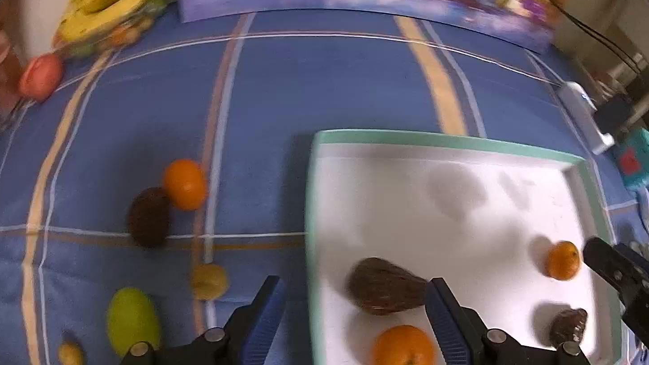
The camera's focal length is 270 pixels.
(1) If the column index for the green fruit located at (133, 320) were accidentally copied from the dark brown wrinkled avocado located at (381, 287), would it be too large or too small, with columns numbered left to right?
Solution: too large
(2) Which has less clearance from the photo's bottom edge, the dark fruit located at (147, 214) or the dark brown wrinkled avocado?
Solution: the dark brown wrinkled avocado
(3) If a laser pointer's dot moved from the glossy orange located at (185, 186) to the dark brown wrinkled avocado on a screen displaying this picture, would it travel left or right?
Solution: right
